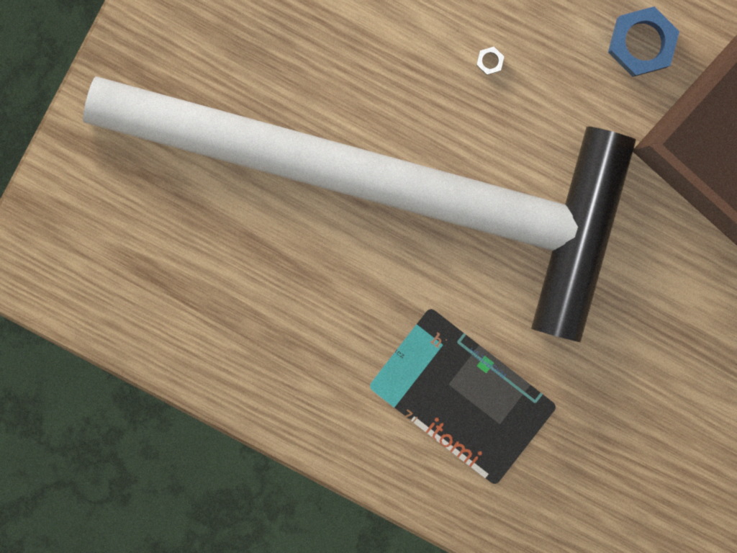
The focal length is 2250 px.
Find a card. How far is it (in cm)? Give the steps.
Location: (463, 396)
Opposite edges: (398, 346), (526, 446)
Apparent size = √((526 − 398)² + (446 − 346)²) = 162 px
Real size ≈ 8.6 cm
Distance from the camera = focal length × real size / apparent size = 2250 × 8.6 / 162 = 119.4 cm
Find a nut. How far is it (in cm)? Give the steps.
Location: (663, 32)
Opposite edges: (619, 17), (668, 66)
Apparent size = √((668 − 619)² + (66 − 17)²) = 69 px
Real size ≈ 3.6 cm
Distance from the camera = focal length × real size / apparent size = 2250 × 3.6 / 69 = 117.4 cm
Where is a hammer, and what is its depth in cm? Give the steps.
Location: (406, 185)
Opposite edges: (87, 97), (608, 240)
Apparent size = √((608 − 87)² + (240 − 97)²) = 540 px
Real size ≈ 28.0 cm
Distance from the camera = focal length × real size / apparent size = 2250 × 28.0 / 540 = 116.7 cm
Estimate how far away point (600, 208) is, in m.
1.166
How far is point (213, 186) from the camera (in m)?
1.191
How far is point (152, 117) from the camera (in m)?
1.165
